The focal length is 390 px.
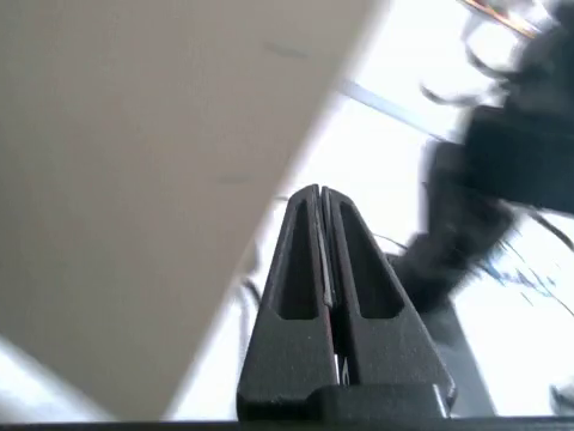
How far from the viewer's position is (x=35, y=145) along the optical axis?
1.385 ft

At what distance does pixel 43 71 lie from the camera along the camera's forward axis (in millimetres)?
369

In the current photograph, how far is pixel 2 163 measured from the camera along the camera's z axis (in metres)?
0.435

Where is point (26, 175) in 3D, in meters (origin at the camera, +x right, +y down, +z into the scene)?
(-0.295, -0.045, 0.446)

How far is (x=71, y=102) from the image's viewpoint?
388mm

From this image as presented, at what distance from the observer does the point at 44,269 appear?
52.8 cm

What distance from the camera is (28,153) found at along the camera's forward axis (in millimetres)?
429

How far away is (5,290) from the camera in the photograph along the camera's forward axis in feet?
1.841

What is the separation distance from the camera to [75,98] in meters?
0.385

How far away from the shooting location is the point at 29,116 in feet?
1.314

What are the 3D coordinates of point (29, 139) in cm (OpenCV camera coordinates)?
(-27.3, -8.1, 41.7)

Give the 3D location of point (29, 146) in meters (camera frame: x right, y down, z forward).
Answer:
(-0.276, -0.074, 0.422)
